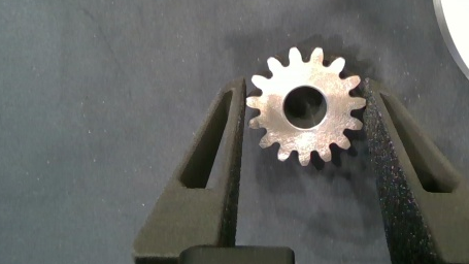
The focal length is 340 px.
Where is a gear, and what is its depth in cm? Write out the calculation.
Position in the image: (306, 104)
Edge pixels: (295, 151), (318, 48)
Size in pixels = sqrt((318 - 295)^2 + (151 - 48)^2) = 106 px
Real size: about 3.9 cm
Depth = focal length * real size / size in pixels = 340 * 3.9 / 106 = 12.5 cm
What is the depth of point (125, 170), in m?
0.15
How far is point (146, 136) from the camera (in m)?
0.15
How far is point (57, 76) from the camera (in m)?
0.14
